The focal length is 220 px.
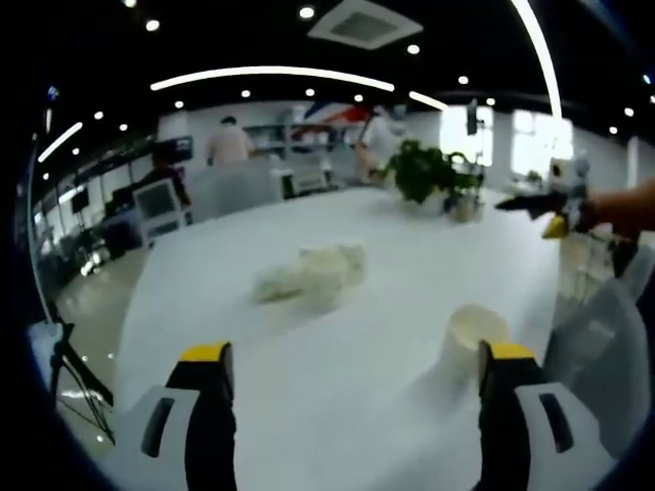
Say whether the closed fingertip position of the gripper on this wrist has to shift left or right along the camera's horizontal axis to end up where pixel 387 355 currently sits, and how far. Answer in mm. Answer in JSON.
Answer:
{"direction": "right", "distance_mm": 54}

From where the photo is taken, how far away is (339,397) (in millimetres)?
213

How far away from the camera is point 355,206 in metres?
0.961

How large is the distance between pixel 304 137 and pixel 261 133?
112.2cm

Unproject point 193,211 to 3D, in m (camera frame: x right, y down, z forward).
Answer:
(-0.752, -0.195, 0.846)

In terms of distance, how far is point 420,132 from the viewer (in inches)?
225.55

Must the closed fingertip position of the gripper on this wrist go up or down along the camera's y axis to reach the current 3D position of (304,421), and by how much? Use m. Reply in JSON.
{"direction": "down", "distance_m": 0.136}

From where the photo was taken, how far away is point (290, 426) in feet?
0.572

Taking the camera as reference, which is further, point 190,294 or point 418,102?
point 418,102

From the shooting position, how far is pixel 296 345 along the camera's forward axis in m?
0.286

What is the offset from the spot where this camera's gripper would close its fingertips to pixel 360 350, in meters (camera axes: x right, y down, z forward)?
(0.019, 0.086, 0.155)

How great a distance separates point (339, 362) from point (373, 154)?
4.913 ft

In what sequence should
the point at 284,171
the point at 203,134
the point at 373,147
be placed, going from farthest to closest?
the point at 203,134 > the point at 284,171 > the point at 373,147

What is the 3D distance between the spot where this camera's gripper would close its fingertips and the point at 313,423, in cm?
15.1

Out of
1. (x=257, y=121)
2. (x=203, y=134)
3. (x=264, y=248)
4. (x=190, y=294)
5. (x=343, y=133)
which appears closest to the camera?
(x=190, y=294)

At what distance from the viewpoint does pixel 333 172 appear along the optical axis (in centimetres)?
295.5

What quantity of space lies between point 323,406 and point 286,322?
15.9 cm

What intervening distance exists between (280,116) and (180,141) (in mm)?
3157

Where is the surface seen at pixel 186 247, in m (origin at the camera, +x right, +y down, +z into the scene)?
(-0.577, -0.016, 0.617)

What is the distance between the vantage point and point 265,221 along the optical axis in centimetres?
80.9

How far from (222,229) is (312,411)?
76.5 centimetres

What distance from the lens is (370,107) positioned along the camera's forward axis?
220.74 inches

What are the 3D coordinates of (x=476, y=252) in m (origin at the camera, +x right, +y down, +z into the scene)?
(0.355, 0.002, 0.534)

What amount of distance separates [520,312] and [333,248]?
15.02 inches

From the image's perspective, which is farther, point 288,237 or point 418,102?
point 418,102

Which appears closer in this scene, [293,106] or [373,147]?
[373,147]

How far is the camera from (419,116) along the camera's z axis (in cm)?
553.6
